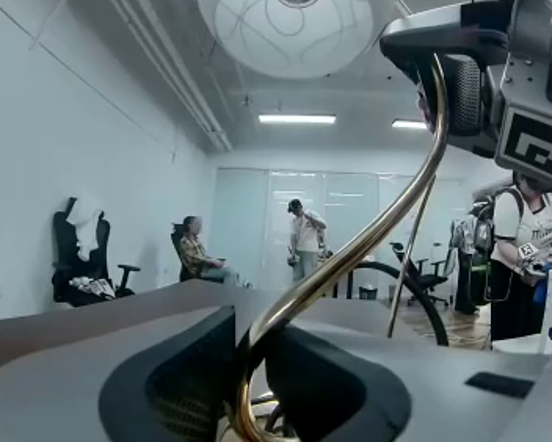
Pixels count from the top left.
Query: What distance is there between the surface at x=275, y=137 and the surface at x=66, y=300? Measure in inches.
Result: About 168.6 in.
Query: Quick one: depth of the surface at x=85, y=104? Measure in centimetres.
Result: About 151.3 cm.
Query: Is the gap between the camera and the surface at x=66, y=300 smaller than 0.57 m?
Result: No.
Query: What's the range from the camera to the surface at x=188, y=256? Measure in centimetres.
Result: About 268.2 cm.
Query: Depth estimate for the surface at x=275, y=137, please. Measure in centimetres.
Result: About 458.6 cm.
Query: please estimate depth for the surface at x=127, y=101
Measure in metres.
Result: About 2.053 m.
